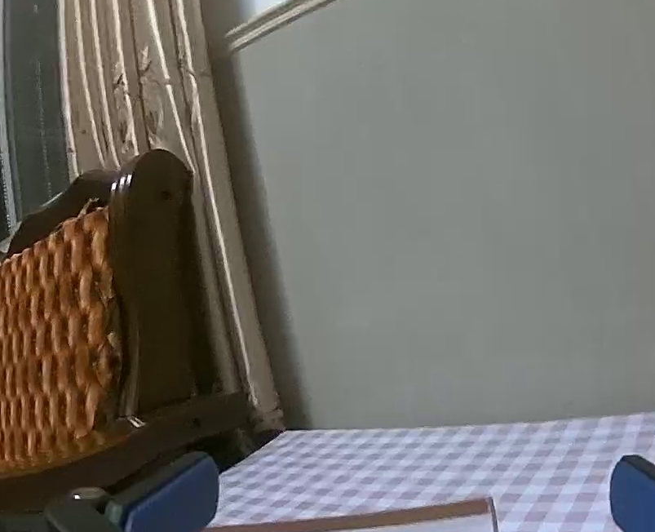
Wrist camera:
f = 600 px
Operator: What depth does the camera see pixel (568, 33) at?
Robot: Around 55.6 cm
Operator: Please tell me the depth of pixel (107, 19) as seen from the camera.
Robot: Around 88.3 cm
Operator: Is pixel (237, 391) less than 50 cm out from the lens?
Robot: No
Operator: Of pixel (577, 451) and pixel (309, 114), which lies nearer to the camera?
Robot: Pixel (577, 451)
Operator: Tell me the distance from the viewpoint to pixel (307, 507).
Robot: Around 49.4 cm
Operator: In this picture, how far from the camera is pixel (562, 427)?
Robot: Around 54.1 cm
